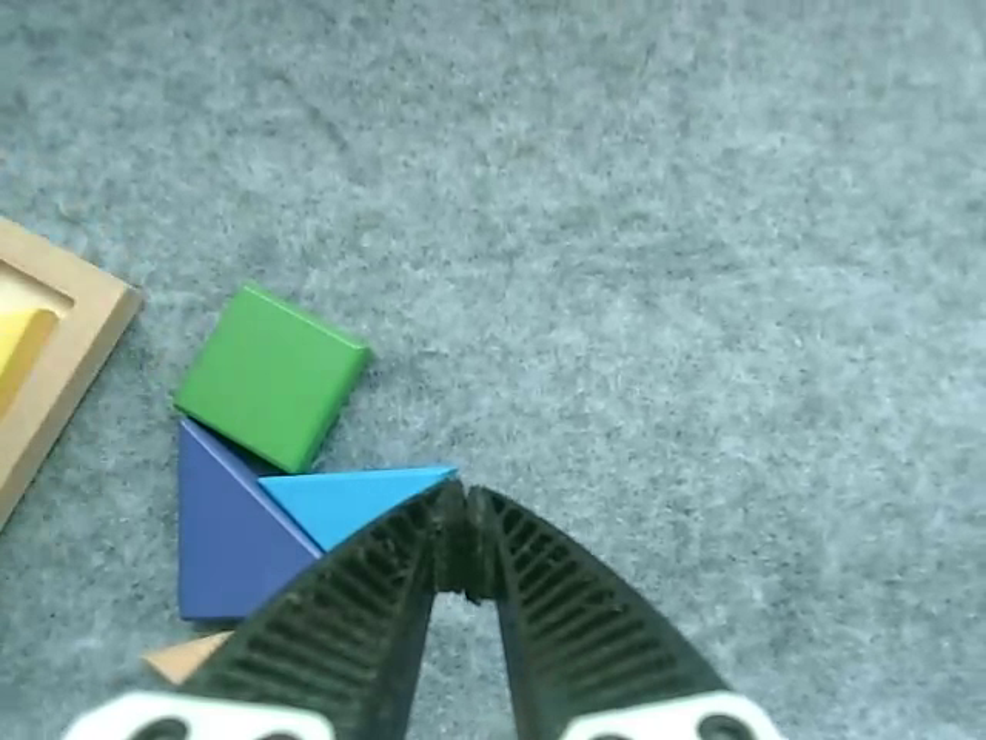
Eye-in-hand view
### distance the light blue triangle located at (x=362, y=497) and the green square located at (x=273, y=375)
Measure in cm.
About 3.6 centimeters

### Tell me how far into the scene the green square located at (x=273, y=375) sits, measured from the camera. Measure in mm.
About 166 millimeters

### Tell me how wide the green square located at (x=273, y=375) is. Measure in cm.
About 3.6 centimeters

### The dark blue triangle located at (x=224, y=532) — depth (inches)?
About 6.3 inches

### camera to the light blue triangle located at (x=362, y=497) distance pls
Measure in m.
About 0.160 meters

